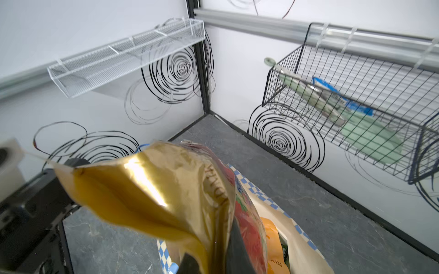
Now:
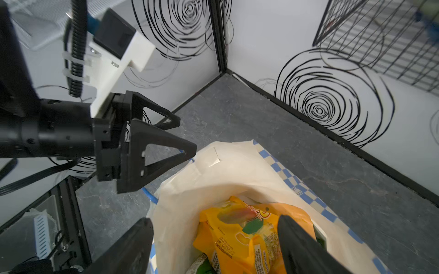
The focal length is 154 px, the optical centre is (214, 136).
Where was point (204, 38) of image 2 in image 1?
[192, 87]
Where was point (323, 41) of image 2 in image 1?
[274, 98]
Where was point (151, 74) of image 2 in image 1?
[148, 113]
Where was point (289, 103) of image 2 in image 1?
[258, 139]
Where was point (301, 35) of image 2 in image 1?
[262, 93]
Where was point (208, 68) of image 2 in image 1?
[194, 109]
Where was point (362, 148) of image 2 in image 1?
[312, 173]
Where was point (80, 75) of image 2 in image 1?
moved
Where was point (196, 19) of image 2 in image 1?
[186, 75]
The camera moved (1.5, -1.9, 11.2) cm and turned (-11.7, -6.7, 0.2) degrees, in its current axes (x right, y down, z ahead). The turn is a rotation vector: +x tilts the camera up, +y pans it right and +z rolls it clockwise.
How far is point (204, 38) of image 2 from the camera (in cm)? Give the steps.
Same point in image 1: (192, 87)
Lens distortion: small, but non-square pixels can throw off triangulation
Depth: about 59.0 cm
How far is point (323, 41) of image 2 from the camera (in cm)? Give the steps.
Same point in image 1: (274, 98)
Lens distortion: small, but non-square pixels can throw off triangulation
Depth: about 37.9 cm
